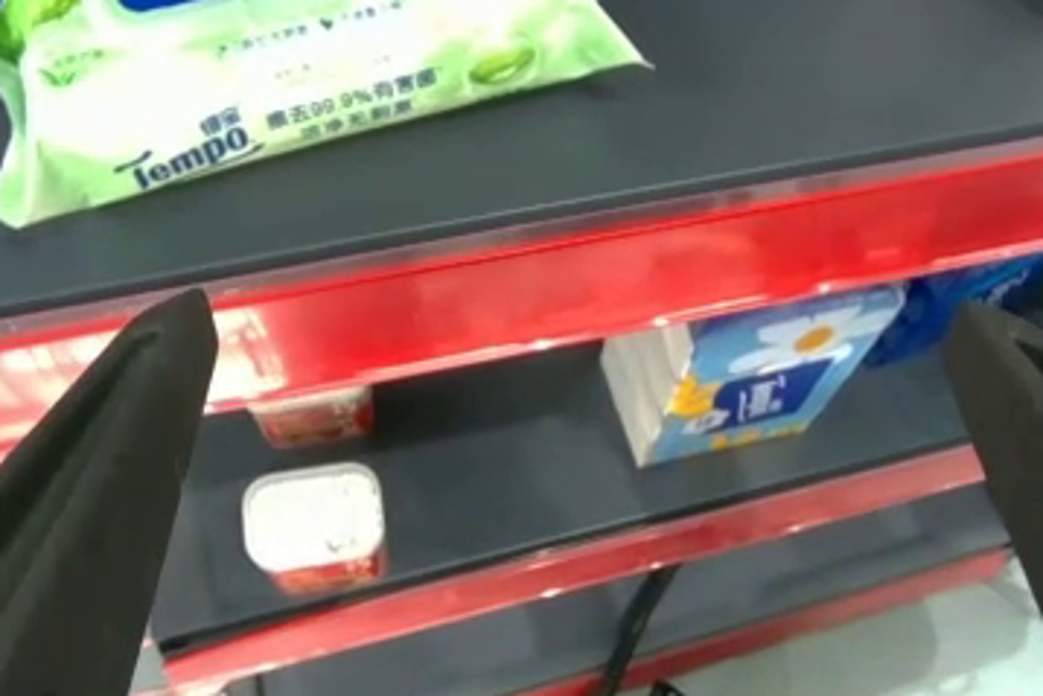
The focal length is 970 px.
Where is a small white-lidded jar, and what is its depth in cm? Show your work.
Location: (313, 505)
Edge pixels: (244, 538), (383, 521)
Span in the image = √((383 - 244)² + (538 - 521)²) = 140 px
True span ≈ 8.6 cm
Depth = focal length · true span / span in the image = 970 · 8.6 / 140 = 59.6 cm
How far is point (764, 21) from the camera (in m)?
0.35
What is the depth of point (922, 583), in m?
1.13
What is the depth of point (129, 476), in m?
0.10
